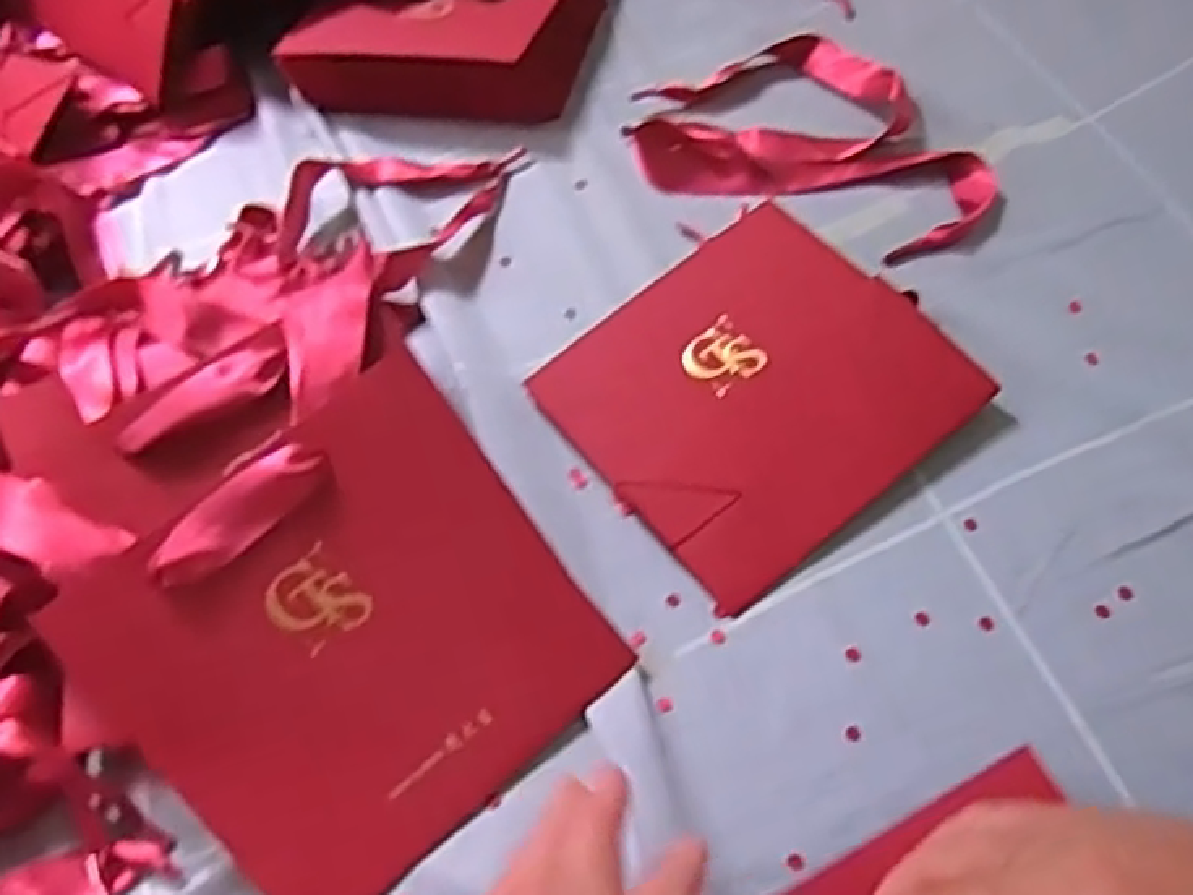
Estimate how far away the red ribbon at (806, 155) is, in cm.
49.7
